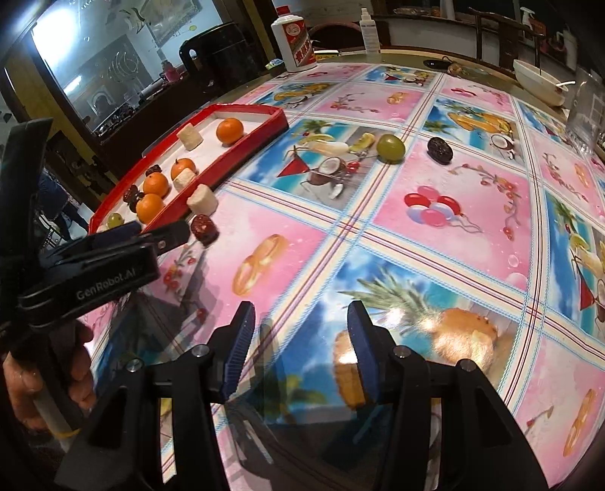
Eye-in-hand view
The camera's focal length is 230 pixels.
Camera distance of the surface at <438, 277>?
Approx. 0.125 m.

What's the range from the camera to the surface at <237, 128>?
Approx. 0.255 m.

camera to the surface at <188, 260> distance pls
Approx. 0.188 m.

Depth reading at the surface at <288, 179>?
Approx. 0.208 m.

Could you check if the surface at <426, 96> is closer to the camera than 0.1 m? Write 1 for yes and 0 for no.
0

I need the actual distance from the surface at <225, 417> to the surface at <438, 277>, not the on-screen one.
Approx. 0.158 m.

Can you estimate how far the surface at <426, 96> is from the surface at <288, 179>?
Approx. 0.252 m.

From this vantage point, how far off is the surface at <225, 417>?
Approx. 0.111 m.

